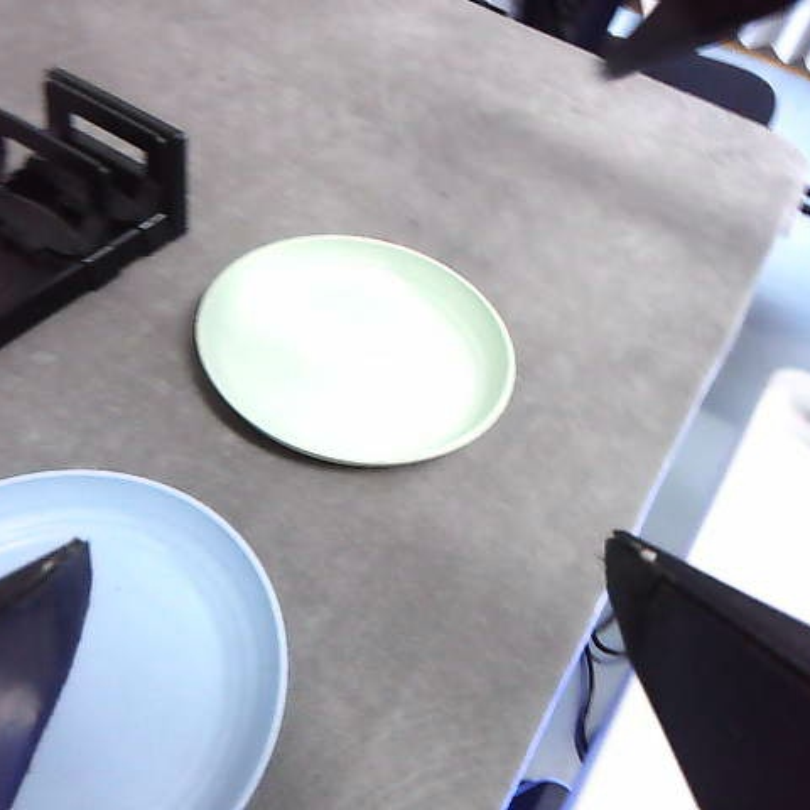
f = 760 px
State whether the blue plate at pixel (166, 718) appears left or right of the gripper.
Left

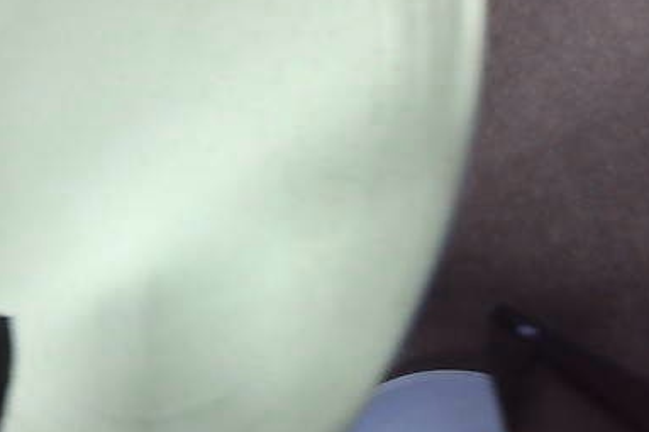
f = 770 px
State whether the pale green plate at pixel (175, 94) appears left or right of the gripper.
Left

